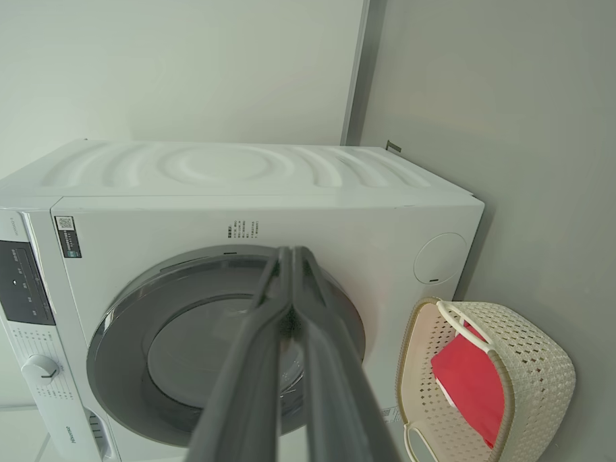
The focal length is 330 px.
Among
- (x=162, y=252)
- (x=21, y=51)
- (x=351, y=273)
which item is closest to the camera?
(x=162, y=252)

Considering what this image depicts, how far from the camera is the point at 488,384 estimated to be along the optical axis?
1.425 feet

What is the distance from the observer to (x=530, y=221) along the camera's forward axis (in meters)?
0.43

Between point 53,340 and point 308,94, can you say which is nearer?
point 53,340

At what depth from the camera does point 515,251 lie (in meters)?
0.44

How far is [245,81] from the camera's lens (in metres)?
0.79

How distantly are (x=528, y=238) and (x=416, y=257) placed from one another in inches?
5.34

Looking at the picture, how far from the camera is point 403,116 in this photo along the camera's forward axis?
64.1 cm

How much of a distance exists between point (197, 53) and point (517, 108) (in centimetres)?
63.3

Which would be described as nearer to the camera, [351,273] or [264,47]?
[351,273]

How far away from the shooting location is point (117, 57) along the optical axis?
0.69 meters

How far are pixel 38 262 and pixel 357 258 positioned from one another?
36.1cm

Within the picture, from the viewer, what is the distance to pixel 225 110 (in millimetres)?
805

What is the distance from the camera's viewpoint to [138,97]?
742 mm

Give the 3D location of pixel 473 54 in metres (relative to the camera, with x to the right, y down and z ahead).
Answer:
(0.239, -0.255, 0.493)

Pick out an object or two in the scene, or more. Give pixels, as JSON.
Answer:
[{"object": "machine", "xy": [227, 181]}]

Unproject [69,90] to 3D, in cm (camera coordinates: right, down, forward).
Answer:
(-53.3, -31.5, 69.0)

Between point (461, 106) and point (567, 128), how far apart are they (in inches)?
6.24
